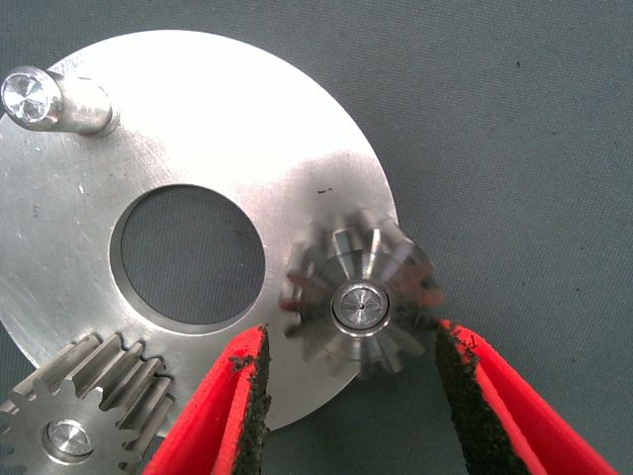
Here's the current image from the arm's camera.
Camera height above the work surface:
12.1 centimeters
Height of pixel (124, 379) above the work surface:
2.0 centimeters
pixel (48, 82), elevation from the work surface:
2.8 centimeters
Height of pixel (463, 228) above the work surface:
0.0 centimeters
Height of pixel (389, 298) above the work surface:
3.4 centimeters
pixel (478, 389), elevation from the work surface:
5.7 centimeters
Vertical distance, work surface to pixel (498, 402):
6.2 centimeters
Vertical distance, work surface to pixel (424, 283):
3.4 centimeters
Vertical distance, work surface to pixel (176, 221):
0.0 centimeters
